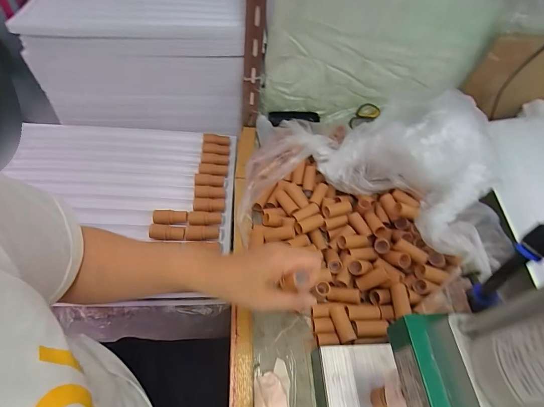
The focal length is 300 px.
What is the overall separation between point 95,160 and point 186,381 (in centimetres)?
44.3

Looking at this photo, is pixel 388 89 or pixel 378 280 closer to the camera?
pixel 378 280

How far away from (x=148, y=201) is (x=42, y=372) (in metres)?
0.388

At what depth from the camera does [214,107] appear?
70.8cm

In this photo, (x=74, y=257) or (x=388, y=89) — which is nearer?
(x=74, y=257)

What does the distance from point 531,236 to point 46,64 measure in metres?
0.774

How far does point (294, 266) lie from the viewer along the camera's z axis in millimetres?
319

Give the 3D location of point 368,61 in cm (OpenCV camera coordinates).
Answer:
(19.0, -28.1, 60.1)

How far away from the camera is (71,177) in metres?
0.569

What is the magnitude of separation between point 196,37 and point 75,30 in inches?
8.35

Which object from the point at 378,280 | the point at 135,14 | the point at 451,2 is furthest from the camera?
the point at 135,14

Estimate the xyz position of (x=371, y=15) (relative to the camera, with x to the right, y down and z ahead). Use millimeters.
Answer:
(175, -331, 537)

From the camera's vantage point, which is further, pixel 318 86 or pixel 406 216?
pixel 318 86

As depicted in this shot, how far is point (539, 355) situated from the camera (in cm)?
14.3

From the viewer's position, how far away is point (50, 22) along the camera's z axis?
1.784 feet

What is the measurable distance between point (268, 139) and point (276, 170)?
0.114m

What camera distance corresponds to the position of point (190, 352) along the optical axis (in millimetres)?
485

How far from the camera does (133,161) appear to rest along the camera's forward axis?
2.019 ft

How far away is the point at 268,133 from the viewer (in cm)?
59.7

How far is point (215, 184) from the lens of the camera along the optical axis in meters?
0.591

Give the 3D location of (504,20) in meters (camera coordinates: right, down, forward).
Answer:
(0.405, -0.320, 0.532)

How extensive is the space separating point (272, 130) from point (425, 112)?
0.266 metres

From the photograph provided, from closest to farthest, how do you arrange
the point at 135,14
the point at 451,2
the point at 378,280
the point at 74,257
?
the point at 74,257, the point at 378,280, the point at 451,2, the point at 135,14
